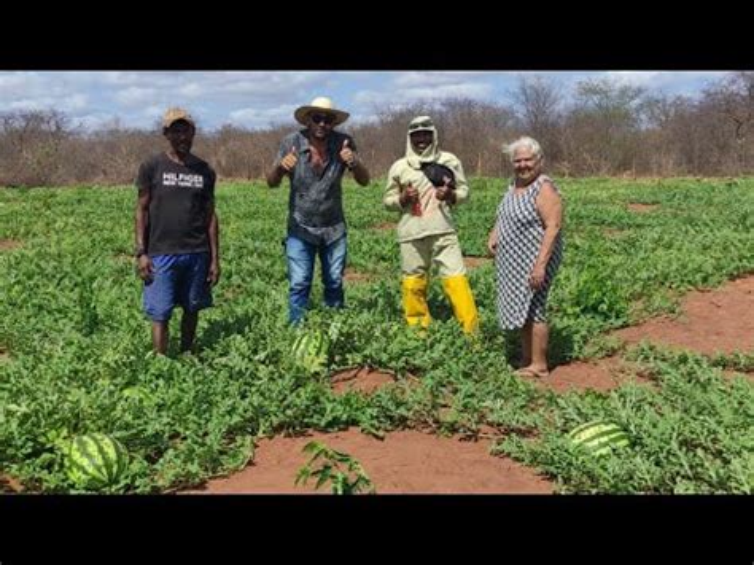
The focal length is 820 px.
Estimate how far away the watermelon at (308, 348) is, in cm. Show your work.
Endpoints: (310, 329), (310, 372)
Physical span ≈ 30.3 cm
Span in the image = 372 - 329 = 43 px
Distance from the camera = focal length * physical span / span in the image = 820 * 30.3 / 43 = 577.8 cm
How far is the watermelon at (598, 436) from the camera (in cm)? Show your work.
Endpoints: (570, 444), (626, 432)
Physical span ≈ 30.6 cm
Span in the image = sqrt((626 - 570)^2 + (444 - 432)^2) = 57 px
Distance from the camera = focal length * physical span / span in the image = 820 * 30.6 / 57 = 440.2 cm
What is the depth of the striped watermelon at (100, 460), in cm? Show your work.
Endpoints: (64, 460), (129, 460)
Physical span ≈ 31.5 cm
Span in the image = 129 - 64 = 65 px
Distance from the camera = focal length * physical span / span in the image = 820 * 31.5 / 65 = 397.4 cm
